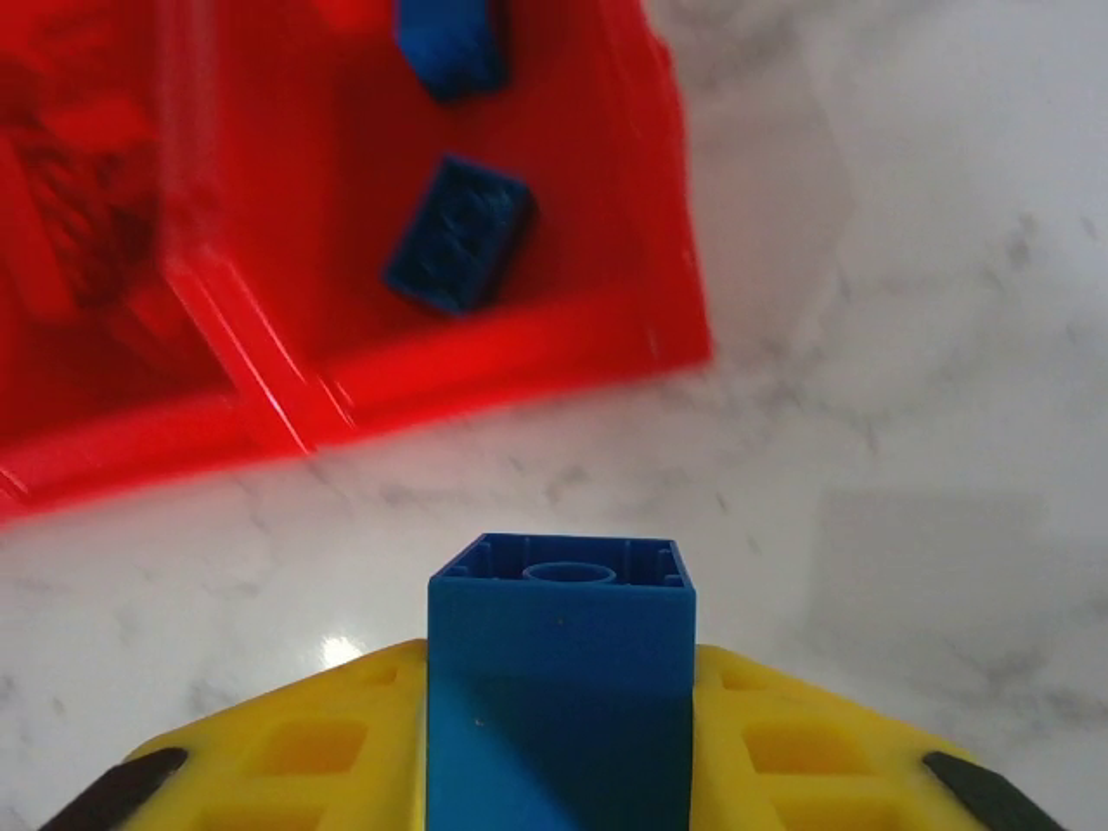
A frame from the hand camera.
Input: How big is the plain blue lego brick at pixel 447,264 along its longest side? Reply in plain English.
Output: Roughly 4.6 centimetres.
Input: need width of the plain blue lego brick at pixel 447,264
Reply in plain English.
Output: Around 3.2 centimetres across.
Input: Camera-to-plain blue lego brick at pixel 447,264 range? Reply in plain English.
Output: Depth: 21.6 centimetres.
